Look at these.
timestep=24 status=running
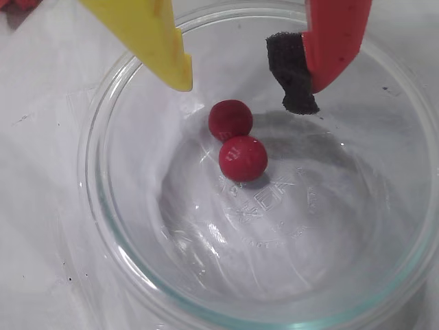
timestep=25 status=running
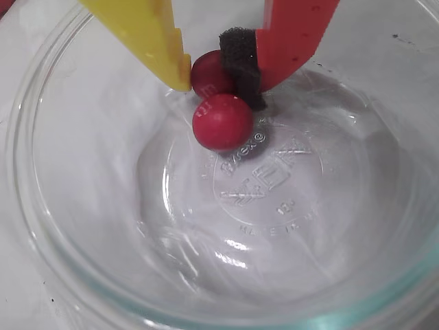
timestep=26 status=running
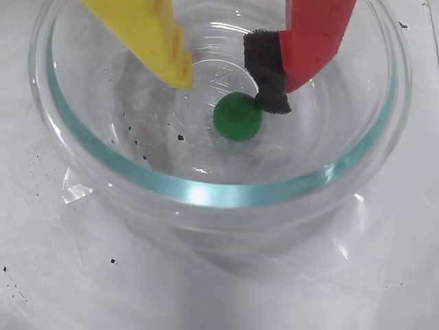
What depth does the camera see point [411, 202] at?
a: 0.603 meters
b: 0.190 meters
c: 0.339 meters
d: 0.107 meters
d
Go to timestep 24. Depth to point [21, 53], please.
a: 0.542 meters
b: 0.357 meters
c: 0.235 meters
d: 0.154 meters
d
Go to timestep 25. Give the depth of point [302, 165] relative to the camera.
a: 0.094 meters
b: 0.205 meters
a
